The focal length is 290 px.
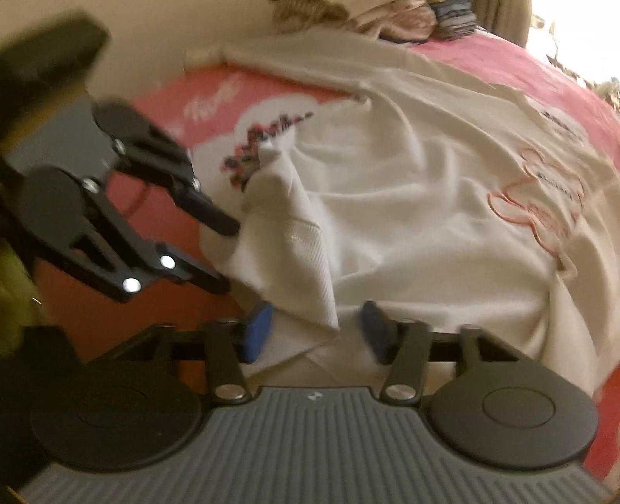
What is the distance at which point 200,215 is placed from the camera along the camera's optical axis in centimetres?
18.1

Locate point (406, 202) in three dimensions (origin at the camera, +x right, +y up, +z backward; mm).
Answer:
(63, 39, -193)

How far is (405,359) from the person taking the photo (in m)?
0.073

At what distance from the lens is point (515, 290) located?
155 mm

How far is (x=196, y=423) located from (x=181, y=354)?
3.7 centimetres

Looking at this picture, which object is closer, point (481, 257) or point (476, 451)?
point (476, 451)

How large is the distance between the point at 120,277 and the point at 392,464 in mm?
124

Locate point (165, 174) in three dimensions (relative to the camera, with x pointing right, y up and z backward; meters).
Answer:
(-0.091, 0.050, -0.152)

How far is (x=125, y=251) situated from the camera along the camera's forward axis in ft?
0.371

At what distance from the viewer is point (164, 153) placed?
0.156m

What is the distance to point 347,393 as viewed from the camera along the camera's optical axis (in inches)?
2.44

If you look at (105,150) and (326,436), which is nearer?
(326,436)

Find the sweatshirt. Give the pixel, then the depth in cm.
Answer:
(419, 202), 19.2 cm

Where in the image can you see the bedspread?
(162,124)

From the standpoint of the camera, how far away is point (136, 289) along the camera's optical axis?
0.365 ft

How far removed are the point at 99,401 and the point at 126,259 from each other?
0.085 metres

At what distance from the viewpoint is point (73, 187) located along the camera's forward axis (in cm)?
10.0

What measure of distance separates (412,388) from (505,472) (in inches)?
1.22

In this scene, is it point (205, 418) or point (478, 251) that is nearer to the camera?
point (205, 418)
